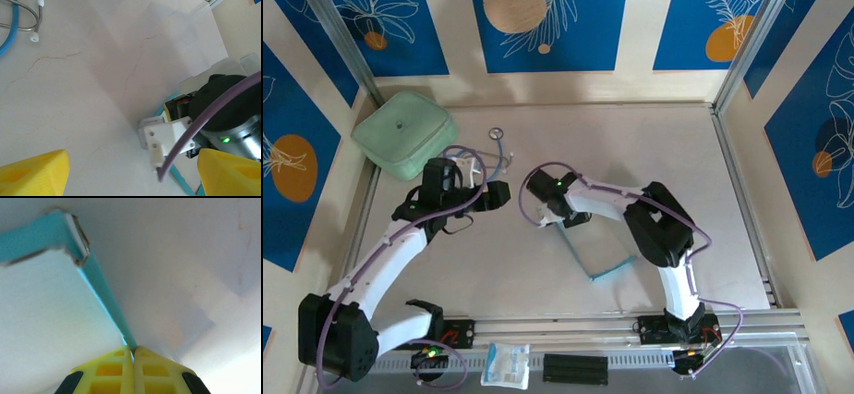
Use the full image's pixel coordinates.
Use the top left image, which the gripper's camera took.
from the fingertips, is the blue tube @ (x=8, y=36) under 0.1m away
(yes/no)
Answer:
No.
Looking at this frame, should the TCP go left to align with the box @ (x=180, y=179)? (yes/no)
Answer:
No.
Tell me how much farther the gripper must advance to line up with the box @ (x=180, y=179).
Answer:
About 158mm, forward only.
